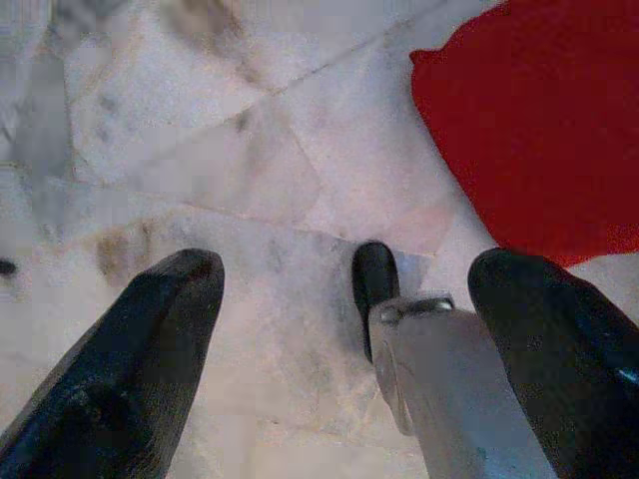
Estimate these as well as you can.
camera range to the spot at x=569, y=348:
66 millimeters.
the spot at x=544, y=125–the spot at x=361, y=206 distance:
275 millimeters.
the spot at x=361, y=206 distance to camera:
640 millimeters.
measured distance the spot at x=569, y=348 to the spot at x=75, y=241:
767 millimeters.
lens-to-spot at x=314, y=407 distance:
653 millimeters.
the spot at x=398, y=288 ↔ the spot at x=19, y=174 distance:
664 millimeters.
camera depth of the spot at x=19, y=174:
686 millimeters.
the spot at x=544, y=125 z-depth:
465 millimeters.
